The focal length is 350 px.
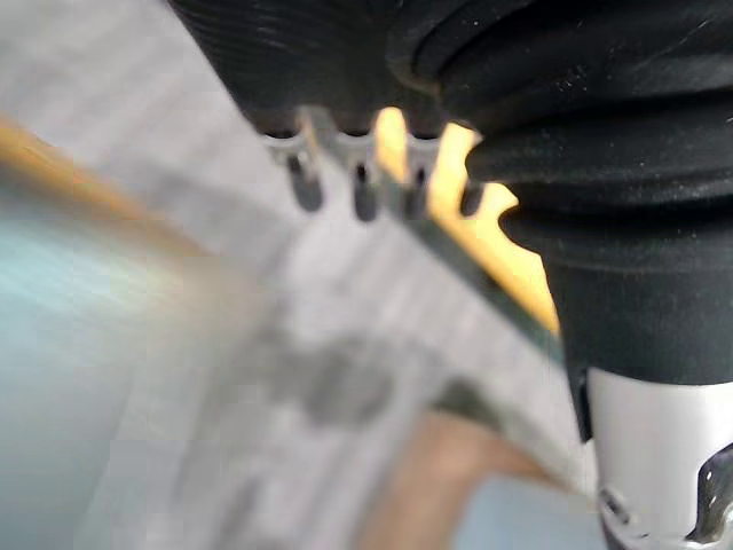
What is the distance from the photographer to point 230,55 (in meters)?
0.07

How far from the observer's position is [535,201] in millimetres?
72

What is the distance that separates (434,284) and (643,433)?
599 mm

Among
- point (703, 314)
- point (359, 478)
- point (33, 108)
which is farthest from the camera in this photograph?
point (359, 478)

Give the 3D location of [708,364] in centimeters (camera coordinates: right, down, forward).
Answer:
(6.5, 1.5, 6.8)

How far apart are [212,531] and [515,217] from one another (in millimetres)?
572

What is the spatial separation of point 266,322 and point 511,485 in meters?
0.40

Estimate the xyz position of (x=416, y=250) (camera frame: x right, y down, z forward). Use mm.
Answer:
(77, -70, 662)

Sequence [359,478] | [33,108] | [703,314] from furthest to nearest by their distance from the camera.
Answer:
1. [359,478]
2. [33,108]
3. [703,314]

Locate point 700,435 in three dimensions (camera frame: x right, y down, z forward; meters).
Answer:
(0.070, 0.032, 0.075)

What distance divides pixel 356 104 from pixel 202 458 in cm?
51.6

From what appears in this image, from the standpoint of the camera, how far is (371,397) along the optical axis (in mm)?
593

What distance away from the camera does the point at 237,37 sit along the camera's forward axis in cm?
7.2

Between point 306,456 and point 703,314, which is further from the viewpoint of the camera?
point 306,456

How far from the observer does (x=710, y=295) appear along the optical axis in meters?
0.06

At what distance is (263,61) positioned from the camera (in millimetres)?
76

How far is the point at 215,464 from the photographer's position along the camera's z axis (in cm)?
47.2

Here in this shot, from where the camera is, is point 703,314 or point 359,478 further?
point 359,478

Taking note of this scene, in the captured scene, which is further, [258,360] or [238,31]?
[258,360]

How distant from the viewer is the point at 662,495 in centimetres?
8.3

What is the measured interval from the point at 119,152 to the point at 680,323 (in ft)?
1.90

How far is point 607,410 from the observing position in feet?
0.28

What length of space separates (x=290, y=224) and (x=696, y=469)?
536 mm
